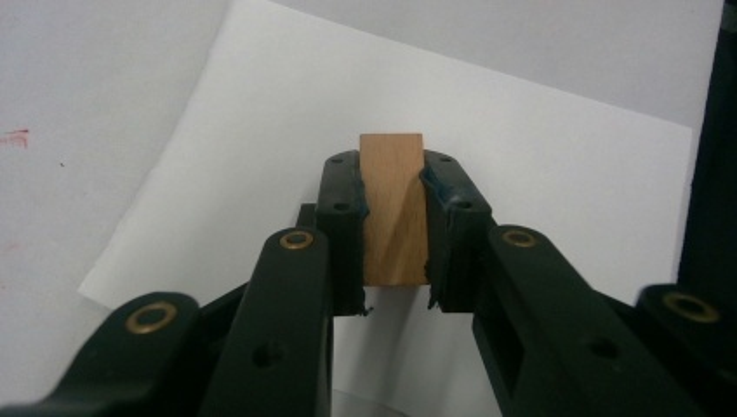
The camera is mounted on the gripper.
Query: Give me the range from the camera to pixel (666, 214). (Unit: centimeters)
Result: 11 cm
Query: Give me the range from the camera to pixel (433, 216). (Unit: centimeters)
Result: 9 cm
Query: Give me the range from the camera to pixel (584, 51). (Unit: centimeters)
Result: 12 cm
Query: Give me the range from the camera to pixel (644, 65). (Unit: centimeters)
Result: 12 cm
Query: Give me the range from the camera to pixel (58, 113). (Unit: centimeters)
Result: 11 cm
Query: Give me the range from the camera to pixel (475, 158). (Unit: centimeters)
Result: 11 cm
